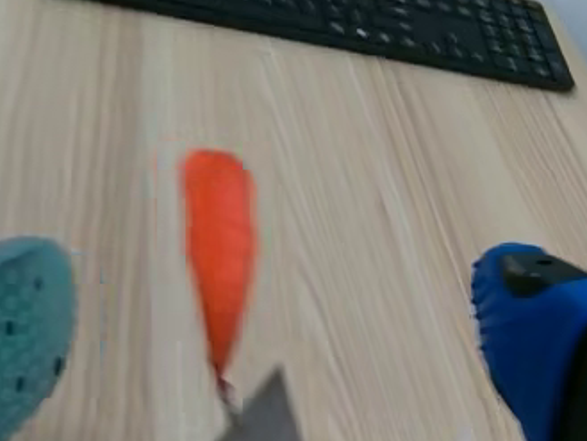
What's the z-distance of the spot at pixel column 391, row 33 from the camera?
It's about 53.9 cm away.

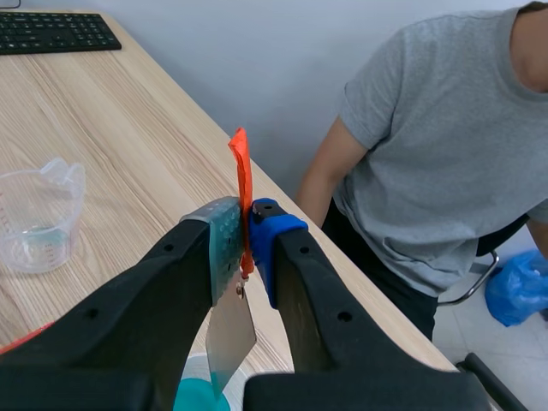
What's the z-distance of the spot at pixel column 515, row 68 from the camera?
It's about 52.8 cm away.

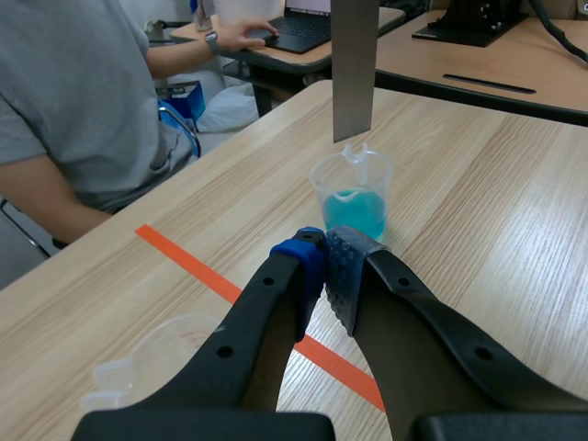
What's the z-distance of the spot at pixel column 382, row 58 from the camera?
It's about 84.4 cm away.

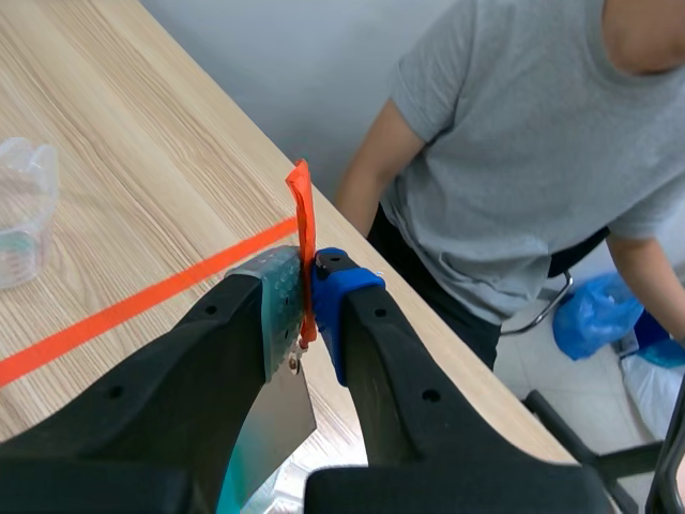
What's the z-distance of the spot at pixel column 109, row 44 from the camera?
It's about 58.4 cm away.

